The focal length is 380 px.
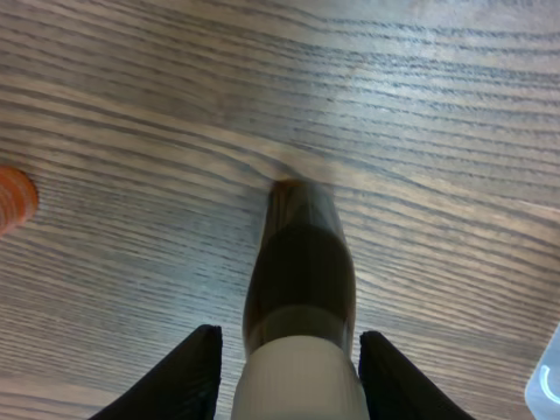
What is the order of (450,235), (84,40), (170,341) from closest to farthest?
(84,40) < (450,235) < (170,341)

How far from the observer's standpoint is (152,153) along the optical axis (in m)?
0.17

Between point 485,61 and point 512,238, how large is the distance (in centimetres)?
8.2

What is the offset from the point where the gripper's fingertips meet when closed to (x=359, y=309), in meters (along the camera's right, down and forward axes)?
(0.039, 0.016, 0.095)

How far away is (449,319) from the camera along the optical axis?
0.626 ft

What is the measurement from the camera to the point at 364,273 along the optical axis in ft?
0.60

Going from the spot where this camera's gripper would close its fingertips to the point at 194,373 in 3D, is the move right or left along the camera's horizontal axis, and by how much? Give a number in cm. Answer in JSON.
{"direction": "left", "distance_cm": 1.8}

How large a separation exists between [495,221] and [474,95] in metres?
0.06

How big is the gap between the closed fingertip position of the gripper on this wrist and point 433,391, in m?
0.04

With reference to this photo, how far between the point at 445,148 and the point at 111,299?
0.17 metres

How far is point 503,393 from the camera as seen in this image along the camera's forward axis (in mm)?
207

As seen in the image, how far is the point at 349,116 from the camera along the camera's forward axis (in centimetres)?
15.7

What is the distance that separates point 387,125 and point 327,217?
1.83 inches

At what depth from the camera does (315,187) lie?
168 mm

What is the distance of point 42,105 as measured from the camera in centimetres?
15.9

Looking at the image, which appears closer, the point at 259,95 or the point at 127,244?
the point at 259,95

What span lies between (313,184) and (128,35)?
0.313ft

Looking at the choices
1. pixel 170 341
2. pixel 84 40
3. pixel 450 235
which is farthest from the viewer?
pixel 170 341

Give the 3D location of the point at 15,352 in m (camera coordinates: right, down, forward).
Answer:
(-0.142, 0.077, 0.205)

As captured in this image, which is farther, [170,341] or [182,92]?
[170,341]

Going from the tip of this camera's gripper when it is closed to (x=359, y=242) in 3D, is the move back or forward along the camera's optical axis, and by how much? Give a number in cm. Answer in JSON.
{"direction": "forward", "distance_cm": 8.2}

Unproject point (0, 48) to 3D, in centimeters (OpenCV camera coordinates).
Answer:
(-11.1, -6.4, 15.2)

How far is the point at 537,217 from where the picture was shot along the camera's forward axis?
0.17m

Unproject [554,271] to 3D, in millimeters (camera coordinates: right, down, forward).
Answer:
(134, 30, 180)

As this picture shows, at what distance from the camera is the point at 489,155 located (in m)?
0.16

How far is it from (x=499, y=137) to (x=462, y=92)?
0.03 m

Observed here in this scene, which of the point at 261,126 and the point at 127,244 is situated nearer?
the point at 261,126
